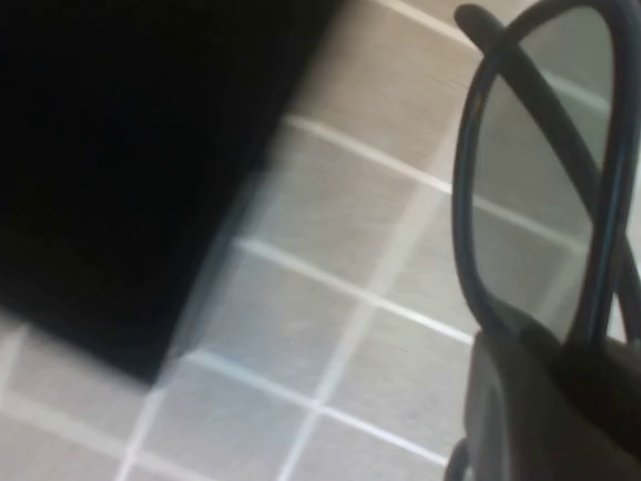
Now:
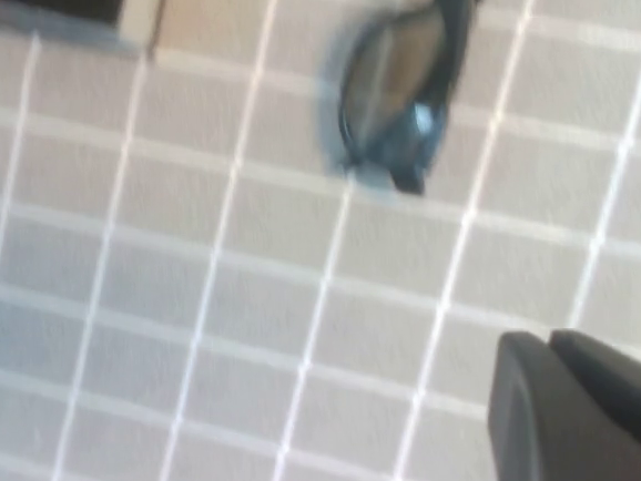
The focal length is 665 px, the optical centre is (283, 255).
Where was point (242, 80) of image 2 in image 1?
[299, 411]
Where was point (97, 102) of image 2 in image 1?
[102, 398]
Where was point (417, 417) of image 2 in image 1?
out of view
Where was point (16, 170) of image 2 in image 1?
out of view
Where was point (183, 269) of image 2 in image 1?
out of view
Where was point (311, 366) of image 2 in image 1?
out of view
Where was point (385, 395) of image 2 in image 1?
out of view
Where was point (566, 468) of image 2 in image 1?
on the gripper
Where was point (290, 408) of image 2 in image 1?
out of view
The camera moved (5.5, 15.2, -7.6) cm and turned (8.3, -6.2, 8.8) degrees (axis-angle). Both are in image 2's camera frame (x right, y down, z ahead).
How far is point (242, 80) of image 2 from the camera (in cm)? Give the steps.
Same point in image 1: (299, 411)
Lens distortion: small
Corrected for the turn = (299, 411) rotated by (-8.3, 6.2, -8.8) degrees = (407, 509)
Parallax in y = 509 - 80 = 429 px
Pixels from centre = 509 - 255 = 254 px
Depth = (focal length · move down - pixels from centre · move ahead) / parallax = (665 · 15.2 - 254 · (-7.6)) / 429 = (10108 - (-1930.4)) / 429 = 12038.4 / 429 = 28.1 cm
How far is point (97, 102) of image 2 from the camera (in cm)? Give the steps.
Same point in image 1: (102, 398)
Lens distortion: small
Corrected for the turn = (102, 398) rotated by (-8.3, 6.2, -8.8) degrees = (203, 520)
Parallax in y = 520 - 102 = 418 px
Pixels from centre = 520 - 255 = 265 px
Depth = (focal length · move down - pixels from centre · move ahead) / parallax = (665 · 15.2 - 265 · (-7.6)) / 418 = (10108 - (-2014)) / 418 = 12122 / 418 = 29.0 cm
